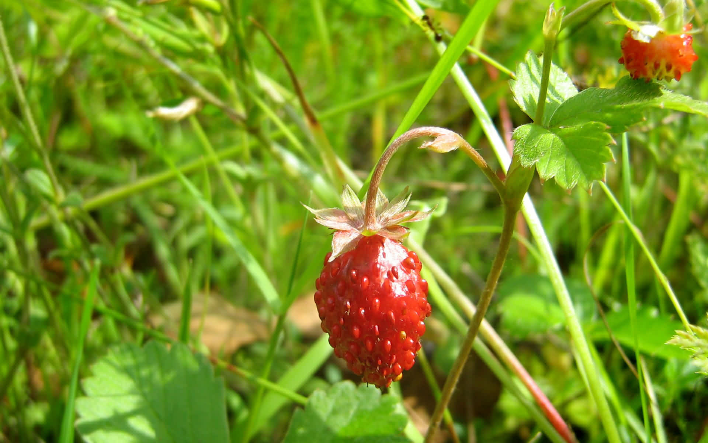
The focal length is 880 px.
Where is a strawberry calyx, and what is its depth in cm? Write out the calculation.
Position in the image: (356, 219)
Endpoints: (315, 220), (434, 209)
Size in the image = √((434 − 315)² + (220 − 209)²) = 120 px
True size ≈ 1.2 cm
Distance from the camera = focal length × true size ÷ size in the image = 880 × 1.2 ÷ 120 = 8.8 cm
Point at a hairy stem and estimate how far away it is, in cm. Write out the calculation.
Position in the image: (474, 321)
Endpoints: (430, 440), (514, 210)
Size in the image = √((514 − 430)² + (440 − 210)²) = 245 px
True size ≈ 2.5 cm
Distance from the camera = focal length × true size ÷ size in the image = 880 × 2.5 ÷ 245 = 9.0 cm
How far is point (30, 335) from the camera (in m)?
0.12
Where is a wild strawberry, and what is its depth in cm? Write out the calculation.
Position in the image: (372, 288)
Endpoints: (348, 186), (381, 386)
Size in the image = √((381 − 348)² + (386 − 186)²) = 203 px
True size ≈ 1.9 cm
Distance from the camera = focal length × true size ÷ size in the image = 880 × 1.9 ÷ 203 = 8.2 cm
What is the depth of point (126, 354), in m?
0.10
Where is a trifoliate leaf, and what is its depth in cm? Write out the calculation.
Position in the image: (153, 397)
Endpoints: (78, 398), (225, 398)
Size in the image = 225 − 78 = 147 px
True size ≈ 1.7 cm
Distance from the camera = focal length × true size ÷ size in the image = 880 × 1.7 ÷ 147 = 10.2 cm
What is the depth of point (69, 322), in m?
0.12
